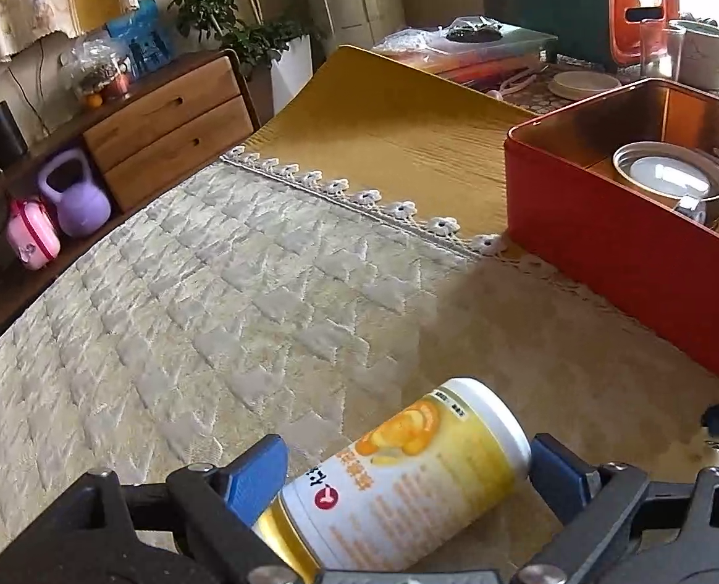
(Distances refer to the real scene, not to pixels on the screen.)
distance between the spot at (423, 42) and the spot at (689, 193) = 35.5 centimetres
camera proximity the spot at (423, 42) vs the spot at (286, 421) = The spot at (286, 421)
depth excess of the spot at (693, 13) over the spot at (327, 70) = 120.0 centimetres
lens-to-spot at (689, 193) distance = 21.5 centimetres
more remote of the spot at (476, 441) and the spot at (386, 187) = The spot at (386, 187)
